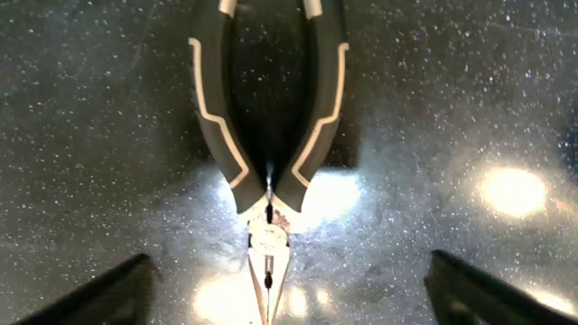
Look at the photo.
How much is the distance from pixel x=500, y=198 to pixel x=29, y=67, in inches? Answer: 8.5 in
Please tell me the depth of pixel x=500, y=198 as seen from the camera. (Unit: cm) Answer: 14.7 cm
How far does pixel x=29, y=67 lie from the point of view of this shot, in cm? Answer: 10.9 cm
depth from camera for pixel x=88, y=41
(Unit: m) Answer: 0.108 m
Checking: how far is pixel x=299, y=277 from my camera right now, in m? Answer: 0.154 m
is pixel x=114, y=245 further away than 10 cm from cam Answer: Yes
